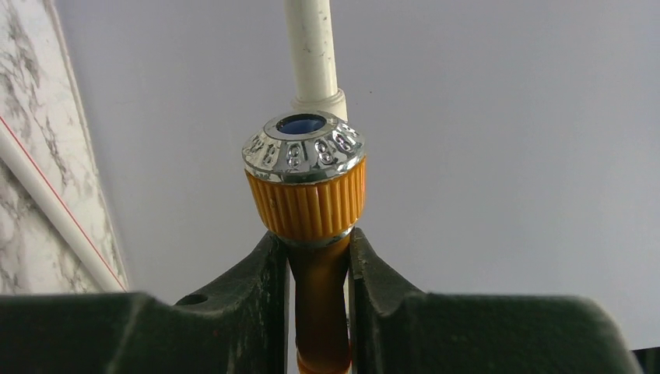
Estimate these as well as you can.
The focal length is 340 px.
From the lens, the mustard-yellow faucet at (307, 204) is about 0.10 m away.
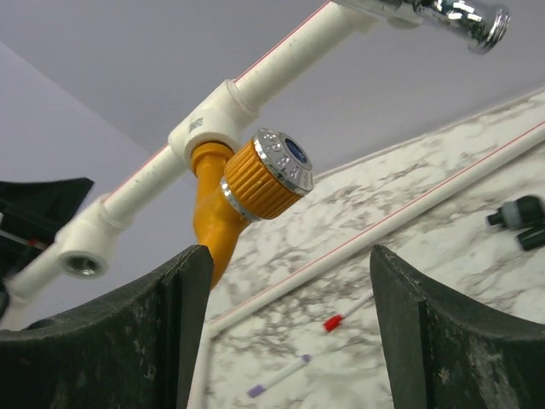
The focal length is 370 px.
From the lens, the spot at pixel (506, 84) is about 0.59 m away.
